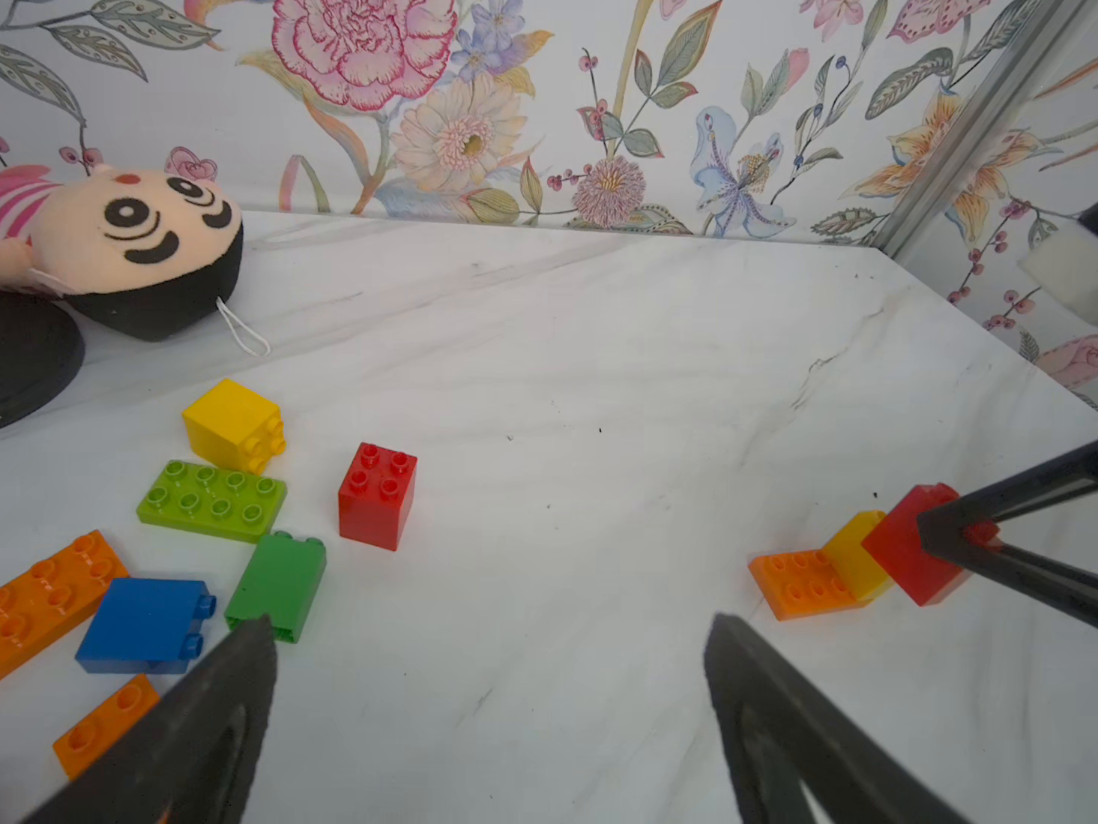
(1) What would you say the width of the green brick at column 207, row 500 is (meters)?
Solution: 0.032 m
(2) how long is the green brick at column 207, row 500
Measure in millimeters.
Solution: 64 mm
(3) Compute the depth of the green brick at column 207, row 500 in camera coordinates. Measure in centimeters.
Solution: 25.9 cm
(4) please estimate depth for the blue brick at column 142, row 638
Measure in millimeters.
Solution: 206 mm
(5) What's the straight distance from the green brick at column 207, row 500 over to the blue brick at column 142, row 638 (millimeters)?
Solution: 66 mm
